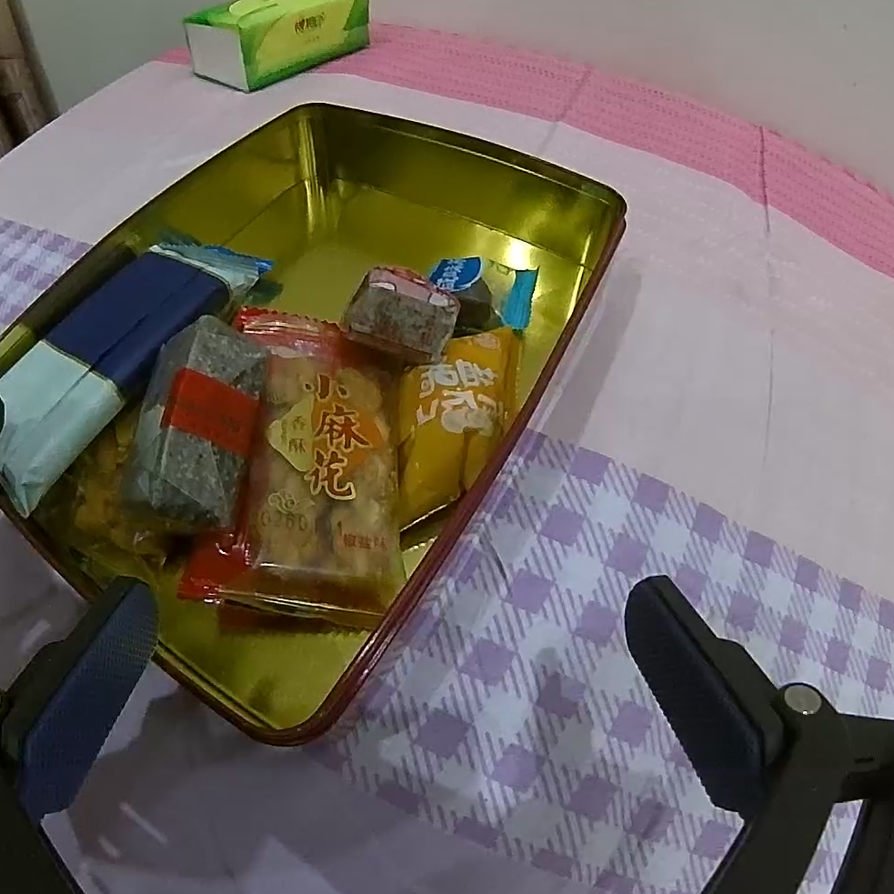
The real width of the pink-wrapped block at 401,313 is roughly 3.4 cm.
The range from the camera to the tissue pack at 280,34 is 35.7 cm.
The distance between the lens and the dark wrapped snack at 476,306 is 20.9 cm.
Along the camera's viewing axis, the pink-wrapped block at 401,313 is 17.0 cm out.
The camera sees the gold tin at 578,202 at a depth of 22.6 cm.
